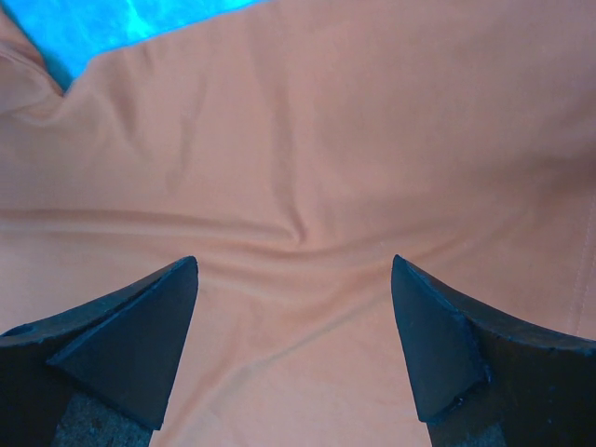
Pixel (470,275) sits 23.5 centimetres from the camera.
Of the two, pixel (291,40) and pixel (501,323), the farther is pixel (291,40).
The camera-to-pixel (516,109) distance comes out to 20.1 centimetres.
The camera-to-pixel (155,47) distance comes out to 24.6 centimetres.
